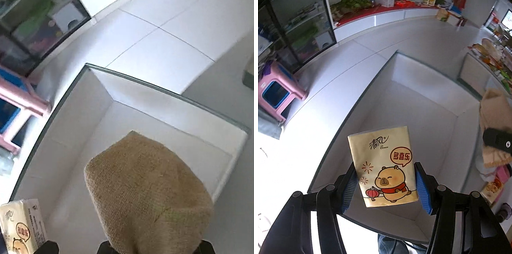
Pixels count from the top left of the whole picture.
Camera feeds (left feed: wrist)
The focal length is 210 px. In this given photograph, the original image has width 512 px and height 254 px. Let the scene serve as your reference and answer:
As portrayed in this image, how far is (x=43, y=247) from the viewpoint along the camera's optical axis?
5.27 inches

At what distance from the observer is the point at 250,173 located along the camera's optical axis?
0.218m

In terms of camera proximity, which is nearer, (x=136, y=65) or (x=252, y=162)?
(x=252, y=162)

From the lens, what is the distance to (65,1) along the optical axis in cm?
107.7

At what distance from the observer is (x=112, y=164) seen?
85 millimetres

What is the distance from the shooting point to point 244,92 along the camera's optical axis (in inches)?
10.15

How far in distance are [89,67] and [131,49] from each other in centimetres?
93.0

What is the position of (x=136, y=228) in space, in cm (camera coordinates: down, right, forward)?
(3.8, 0.3, 7.3)

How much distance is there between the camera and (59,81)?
1.191 metres

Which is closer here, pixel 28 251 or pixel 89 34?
pixel 28 251

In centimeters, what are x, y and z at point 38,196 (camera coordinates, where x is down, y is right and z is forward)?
(8.4, -11.8, 24.7)

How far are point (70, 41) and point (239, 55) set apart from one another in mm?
1247

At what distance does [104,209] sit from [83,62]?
120.2 centimetres

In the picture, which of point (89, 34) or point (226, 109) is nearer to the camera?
point (226, 109)

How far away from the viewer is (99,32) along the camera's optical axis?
4.097 ft

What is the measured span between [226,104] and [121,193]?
0.233 meters

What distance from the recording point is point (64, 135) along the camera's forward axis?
0.834 ft

